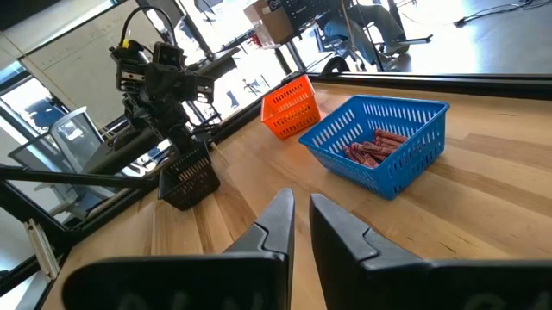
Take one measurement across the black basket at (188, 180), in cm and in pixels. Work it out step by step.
True size ≈ 10.0 cm
Opposite edges: (162, 198), (209, 164)
Apparent size = √((209 − 162)² + (198 − 164)²) = 58 px
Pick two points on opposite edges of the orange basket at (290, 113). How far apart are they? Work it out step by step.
True size ≈ 10.3 cm
Opposite edges: (263, 122), (314, 96)
Apparent size = √((314 − 263)² + (122 − 96)²) = 57 px
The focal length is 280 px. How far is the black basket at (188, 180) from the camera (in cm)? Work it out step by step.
Distance = focal length × true size / apparent size = 280 × 10.0 / 58 = 48.3 cm
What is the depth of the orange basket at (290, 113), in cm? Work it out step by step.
Distance = focal length × true size / apparent size = 280 × 10.3 / 57 = 50.6 cm
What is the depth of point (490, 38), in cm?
224.4
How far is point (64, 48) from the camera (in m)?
2.63
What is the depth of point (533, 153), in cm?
25.4
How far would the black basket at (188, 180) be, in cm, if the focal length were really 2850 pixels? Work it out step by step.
Distance = focal length × true size / apparent size = 2850 × 10.0 / 58 = 491.4 cm
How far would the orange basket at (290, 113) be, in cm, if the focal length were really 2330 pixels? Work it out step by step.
Distance = focal length × true size / apparent size = 2330 × 10.3 / 57 = 421.0 cm
